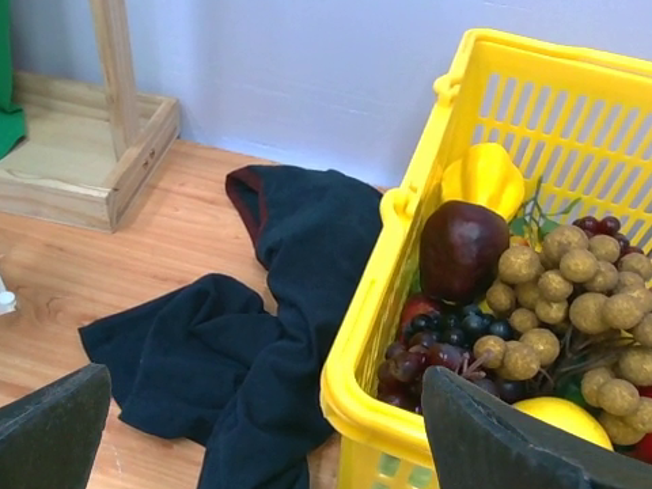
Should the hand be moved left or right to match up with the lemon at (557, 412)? I'd say right.
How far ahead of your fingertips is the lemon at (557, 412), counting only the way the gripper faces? Approximately 8.8 centimeters.
